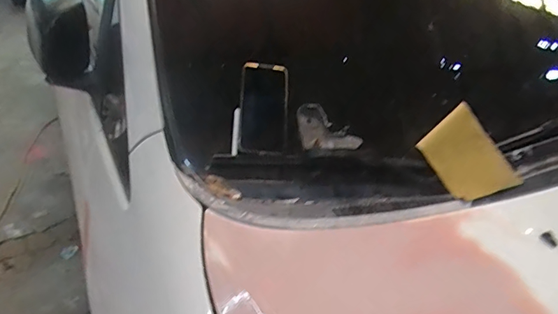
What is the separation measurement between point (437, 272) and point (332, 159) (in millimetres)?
237

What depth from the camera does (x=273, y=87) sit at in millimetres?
758

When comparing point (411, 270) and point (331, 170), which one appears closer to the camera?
point (411, 270)

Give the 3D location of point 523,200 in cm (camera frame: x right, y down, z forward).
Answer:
(40.0, 7.0, 71.5)

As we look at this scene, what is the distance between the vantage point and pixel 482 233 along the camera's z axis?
0.64 m

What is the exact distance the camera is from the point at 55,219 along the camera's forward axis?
8.063ft

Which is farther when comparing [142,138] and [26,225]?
[26,225]

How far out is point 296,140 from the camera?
715mm

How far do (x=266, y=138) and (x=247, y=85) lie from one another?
0.11 metres

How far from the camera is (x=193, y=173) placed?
0.66 m

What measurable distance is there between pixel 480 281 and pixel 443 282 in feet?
0.17

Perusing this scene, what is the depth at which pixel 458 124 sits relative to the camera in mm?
807

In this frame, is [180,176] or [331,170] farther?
[331,170]

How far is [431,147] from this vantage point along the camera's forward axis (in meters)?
0.76

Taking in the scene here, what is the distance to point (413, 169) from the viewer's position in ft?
2.47

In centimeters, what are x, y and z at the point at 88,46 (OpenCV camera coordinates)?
(-41.6, -24.2, 95.5)

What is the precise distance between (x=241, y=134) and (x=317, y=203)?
165mm

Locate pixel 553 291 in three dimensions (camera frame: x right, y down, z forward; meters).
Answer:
(0.365, 0.178, 0.581)

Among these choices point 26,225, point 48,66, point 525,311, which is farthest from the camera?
point 26,225

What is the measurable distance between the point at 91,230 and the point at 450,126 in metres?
0.71

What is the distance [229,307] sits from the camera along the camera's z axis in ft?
1.72

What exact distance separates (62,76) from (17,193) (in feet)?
6.14

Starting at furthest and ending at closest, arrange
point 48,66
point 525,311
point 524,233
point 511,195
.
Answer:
point 48,66 → point 511,195 → point 524,233 → point 525,311
